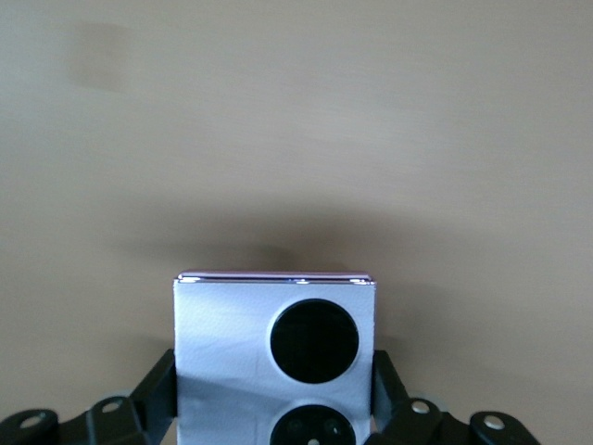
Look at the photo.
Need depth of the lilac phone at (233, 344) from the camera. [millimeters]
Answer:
127
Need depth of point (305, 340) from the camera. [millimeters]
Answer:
125
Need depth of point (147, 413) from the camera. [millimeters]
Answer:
116
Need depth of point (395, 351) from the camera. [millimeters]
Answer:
178
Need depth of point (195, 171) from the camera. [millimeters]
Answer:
173
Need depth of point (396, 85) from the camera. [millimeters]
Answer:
162
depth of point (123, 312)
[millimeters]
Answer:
183
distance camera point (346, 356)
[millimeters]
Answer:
126
